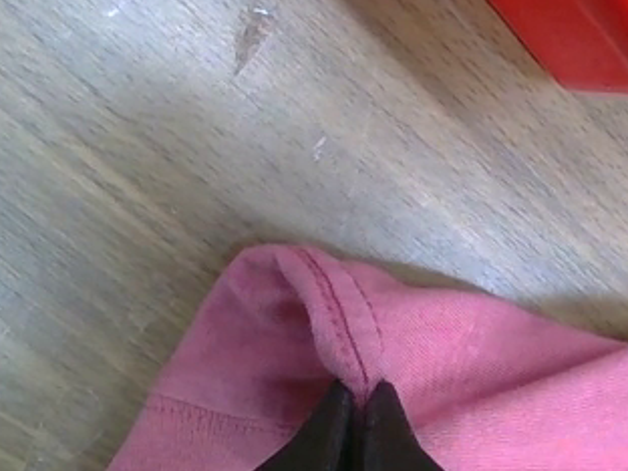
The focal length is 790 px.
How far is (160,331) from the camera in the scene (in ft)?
0.558

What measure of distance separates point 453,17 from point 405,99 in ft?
0.068

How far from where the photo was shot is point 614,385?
0.186 meters

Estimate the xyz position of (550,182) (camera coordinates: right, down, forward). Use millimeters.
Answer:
(56, -13, 184)

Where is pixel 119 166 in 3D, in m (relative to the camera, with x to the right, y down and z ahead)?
(-0.039, -0.014, 0.164)

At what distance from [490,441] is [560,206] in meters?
0.059

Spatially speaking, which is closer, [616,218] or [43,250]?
[43,250]

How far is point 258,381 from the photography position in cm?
17.2

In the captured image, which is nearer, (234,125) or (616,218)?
(234,125)

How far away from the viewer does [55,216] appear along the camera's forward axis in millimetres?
163

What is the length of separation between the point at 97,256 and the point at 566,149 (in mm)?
108

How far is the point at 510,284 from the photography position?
0.607ft

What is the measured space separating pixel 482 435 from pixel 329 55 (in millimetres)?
93

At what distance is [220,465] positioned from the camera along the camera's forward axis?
0.173 m

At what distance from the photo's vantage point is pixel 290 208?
173 mm

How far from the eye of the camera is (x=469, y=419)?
17.9 centimetres

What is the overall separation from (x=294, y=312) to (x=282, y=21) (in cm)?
6.1

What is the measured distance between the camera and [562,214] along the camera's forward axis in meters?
0.186

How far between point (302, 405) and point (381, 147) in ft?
0.195

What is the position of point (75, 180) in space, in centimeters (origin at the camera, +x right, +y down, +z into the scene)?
(-4.7, -1.1, 16.3)
